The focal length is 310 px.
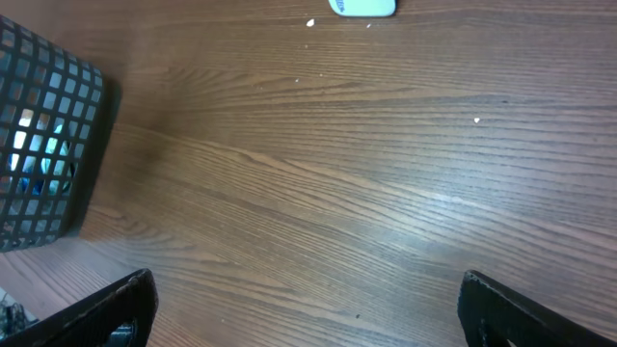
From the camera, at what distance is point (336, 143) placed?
1.357 feet

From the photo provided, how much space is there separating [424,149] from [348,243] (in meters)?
0.144

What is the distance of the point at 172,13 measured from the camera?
1.981 ft

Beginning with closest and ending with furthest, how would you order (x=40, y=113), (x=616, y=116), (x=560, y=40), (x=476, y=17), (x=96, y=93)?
(x=616, y=116)
(x=560, y=40)
(x=476, y=17)
(x=40, y=113)
(x=96, y=93)

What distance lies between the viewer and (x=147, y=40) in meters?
0.624

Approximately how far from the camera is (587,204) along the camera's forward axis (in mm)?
294

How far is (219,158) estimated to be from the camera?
0.495 m

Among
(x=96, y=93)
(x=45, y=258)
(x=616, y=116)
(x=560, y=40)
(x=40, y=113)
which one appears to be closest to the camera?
(x=616, y=116)

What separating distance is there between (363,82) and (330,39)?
8.9 centimetres

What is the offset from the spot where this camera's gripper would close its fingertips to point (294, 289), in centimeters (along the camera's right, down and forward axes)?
(-1.4, 11.8, 31.2)

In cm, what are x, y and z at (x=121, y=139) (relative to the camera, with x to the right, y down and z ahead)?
(-36.0, -6.4, 60.8)

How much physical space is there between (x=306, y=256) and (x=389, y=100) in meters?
0.226

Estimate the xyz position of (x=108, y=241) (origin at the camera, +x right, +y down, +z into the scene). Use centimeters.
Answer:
(-36.8, 12.9, 57.8)

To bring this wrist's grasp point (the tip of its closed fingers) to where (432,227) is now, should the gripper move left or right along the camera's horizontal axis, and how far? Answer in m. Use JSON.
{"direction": "right", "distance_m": 0.142}

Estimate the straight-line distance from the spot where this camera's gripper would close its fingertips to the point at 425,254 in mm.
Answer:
291

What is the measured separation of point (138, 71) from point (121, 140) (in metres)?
0.141

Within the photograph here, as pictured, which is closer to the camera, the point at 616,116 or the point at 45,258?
the point at 616,116

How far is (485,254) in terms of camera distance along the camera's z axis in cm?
32.3

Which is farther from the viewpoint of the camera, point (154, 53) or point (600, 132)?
point (154, 53)

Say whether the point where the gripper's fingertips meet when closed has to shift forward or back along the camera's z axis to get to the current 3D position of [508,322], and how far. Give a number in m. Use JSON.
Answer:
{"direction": "back", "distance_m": 0.023}

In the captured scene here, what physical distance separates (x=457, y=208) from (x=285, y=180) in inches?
8.59

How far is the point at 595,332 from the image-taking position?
0.278 meters

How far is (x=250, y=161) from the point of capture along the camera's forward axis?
1.537ft

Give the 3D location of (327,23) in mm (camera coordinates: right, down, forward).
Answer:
(31, -214, 449)

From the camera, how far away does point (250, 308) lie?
430mm

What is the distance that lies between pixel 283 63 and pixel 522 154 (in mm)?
331

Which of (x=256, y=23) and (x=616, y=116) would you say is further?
(x=256, y=23)
